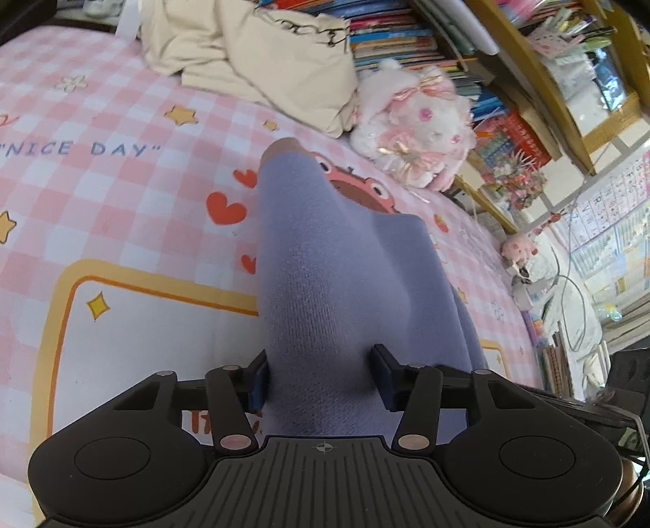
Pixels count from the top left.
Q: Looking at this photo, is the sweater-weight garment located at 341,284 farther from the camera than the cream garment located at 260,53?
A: No
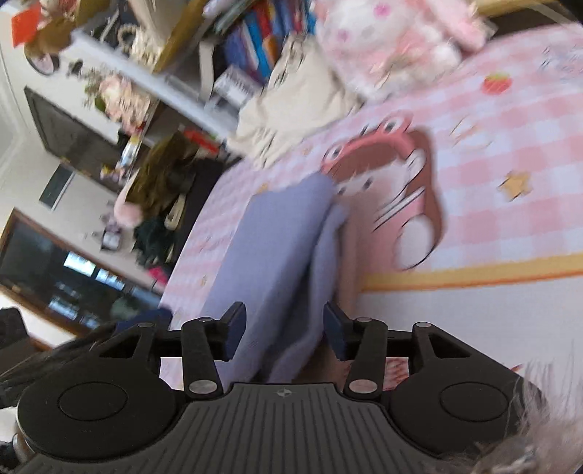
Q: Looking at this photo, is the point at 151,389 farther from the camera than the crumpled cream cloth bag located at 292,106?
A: No
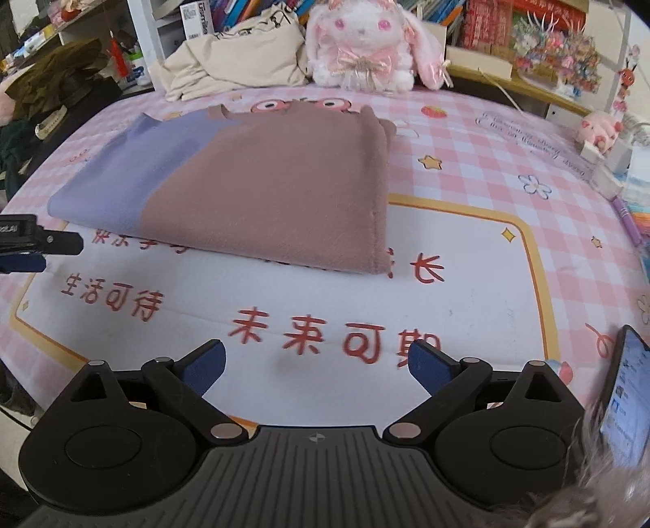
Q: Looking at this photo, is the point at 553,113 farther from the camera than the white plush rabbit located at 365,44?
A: Yes
